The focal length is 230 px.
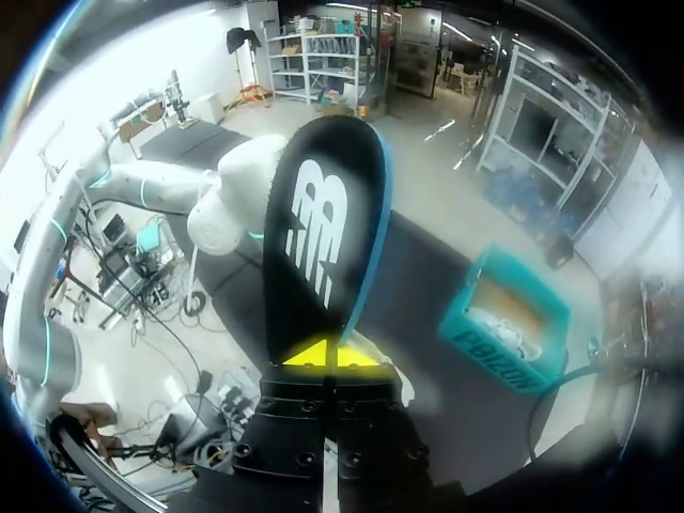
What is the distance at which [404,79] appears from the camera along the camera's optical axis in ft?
12.964

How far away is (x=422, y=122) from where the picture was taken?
3064 millimetres

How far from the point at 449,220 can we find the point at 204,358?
226.0cm

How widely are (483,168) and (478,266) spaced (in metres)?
2.698

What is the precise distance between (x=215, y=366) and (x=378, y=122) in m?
3.622

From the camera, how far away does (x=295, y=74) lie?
10.656 feet

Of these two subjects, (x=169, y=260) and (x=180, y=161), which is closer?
(x=180, y=161)

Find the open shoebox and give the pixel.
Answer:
(509, 320)

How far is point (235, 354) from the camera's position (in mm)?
1241

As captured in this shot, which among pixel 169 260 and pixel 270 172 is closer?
pixel 270 172

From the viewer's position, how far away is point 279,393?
77 mm

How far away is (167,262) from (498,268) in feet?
7.160

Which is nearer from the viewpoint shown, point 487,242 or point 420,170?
point 487,242

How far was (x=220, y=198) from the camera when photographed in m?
0.259

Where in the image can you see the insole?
(322,236)

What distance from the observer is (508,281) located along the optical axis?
59.2 cm

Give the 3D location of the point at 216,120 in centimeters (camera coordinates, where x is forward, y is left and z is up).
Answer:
(334.3, 230.9, 271.2)

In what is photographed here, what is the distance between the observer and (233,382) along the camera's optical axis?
3.418 feet

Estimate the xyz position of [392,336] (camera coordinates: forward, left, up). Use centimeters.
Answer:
(57.8, -15.7, -20.9)
